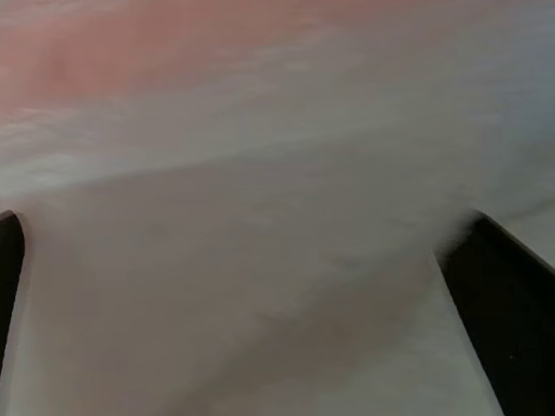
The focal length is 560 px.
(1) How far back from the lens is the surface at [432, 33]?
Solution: 5.4 inches
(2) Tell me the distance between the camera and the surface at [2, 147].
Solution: 6.2 inches
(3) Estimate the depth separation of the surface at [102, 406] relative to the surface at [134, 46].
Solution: 2.6 inches
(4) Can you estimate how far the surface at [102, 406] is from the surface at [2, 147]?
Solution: 4.4 inches
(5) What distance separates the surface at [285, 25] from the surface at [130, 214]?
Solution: 2.8 inches
